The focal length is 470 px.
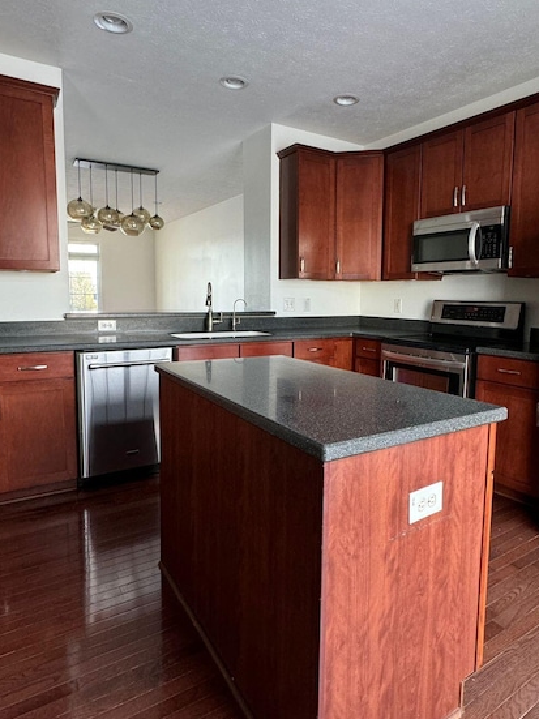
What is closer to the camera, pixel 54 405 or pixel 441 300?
pixel 54 405

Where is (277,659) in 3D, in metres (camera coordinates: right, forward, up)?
(0.03, 1.23, -0.75)

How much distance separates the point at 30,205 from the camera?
300 cm

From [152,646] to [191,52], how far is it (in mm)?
2963

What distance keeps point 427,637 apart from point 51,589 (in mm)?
1581

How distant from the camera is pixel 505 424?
276 cm

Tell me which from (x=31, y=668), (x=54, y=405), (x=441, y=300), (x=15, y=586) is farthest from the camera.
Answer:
(x=441, y=300)

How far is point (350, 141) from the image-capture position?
4.34 m

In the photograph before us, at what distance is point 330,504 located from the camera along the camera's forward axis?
39.2 inches

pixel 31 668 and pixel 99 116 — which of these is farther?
pixel 99 116

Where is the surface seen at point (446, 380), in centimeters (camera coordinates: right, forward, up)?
(118, 306, -13)

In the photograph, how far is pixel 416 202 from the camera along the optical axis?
364cm

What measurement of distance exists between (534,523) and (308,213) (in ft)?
8.98

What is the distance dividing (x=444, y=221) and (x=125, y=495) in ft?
9.36

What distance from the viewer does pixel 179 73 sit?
301 cm

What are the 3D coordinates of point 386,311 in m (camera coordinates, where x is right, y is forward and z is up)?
(1.13, 4.41, 0.47)

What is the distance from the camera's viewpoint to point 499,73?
288cm

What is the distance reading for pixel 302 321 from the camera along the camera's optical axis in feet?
14.3

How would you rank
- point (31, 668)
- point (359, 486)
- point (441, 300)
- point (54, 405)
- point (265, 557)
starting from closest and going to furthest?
point (359, 486)
point (265, 557)
point (31, 668)
point (54, 405)
point (441, 300)

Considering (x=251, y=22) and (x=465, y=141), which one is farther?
(x=465, y=141)

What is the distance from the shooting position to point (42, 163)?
2.98 meters

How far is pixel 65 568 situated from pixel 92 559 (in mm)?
110

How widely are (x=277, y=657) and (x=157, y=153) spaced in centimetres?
478
